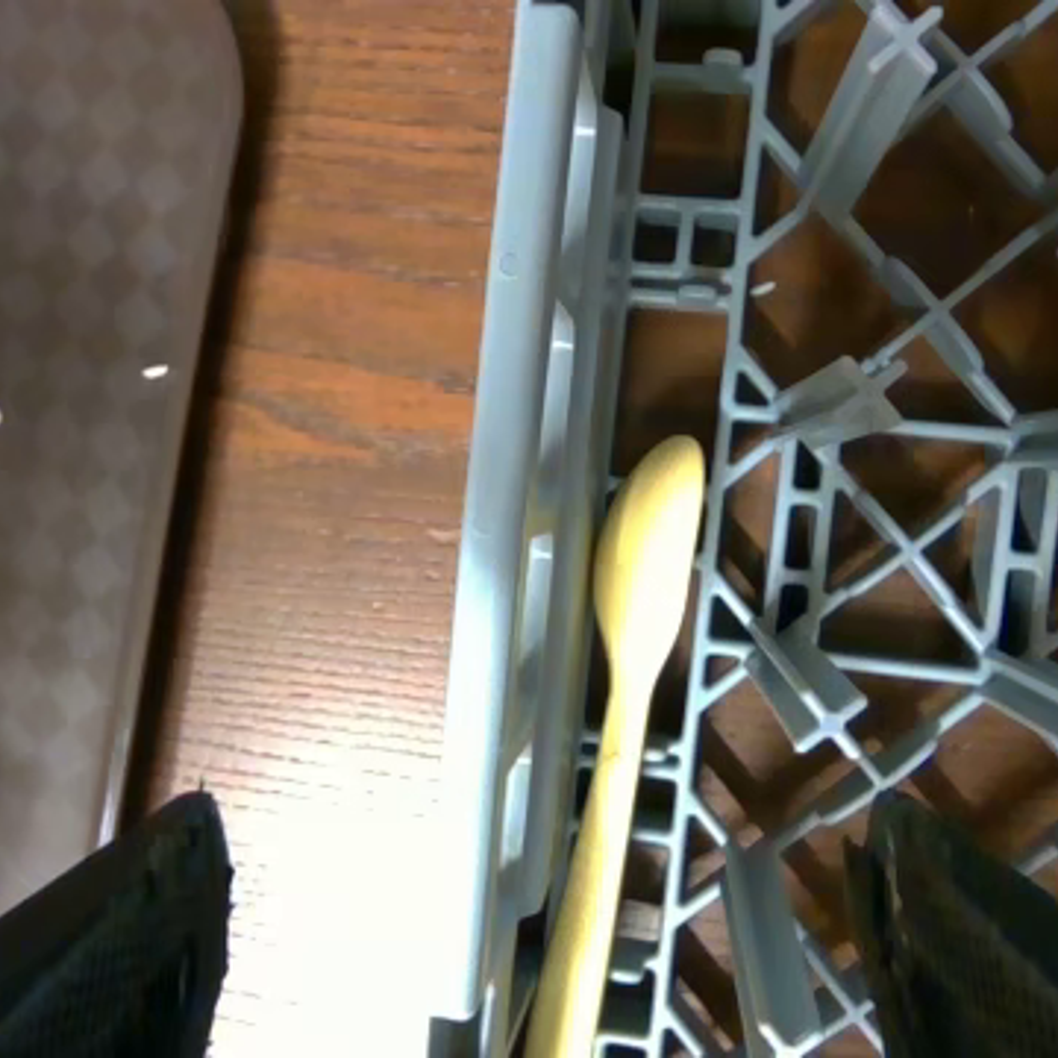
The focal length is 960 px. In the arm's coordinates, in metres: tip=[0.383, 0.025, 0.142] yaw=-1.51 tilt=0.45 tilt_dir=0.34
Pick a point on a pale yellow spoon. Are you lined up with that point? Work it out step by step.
Pale yellow spoon: at (645, 545)
Spot straight below the gripper: (601, 679)
Offset right in the image ≈ 0.009 m
Offset up in the image ≈ 0.031 m
Image right, in the arm's axes = (cos(yaw), sin(yaw)) = (cos(-1.51), sin(-1.51)) = (0.061, -0.998)
Image up, in the arm's axes = (-sin(yaw), cos(yaw)) = (0.998, 0.061)
Move = offset right · image right + offset up · image up = 0.009 · (0.061, -0.998) + 0.031 · (0.998, 0.061) = (0.031, -0.007) m
Goal = tip + move = (0.383, 0.025) + (0.031, -0.007) = (0.414, 0.018) m
Length of the move = √(0.031² + (-0.007)²) = 0.032 m
Lined up (within 0.02 m)? 0.032 ≥ 0.02, so no
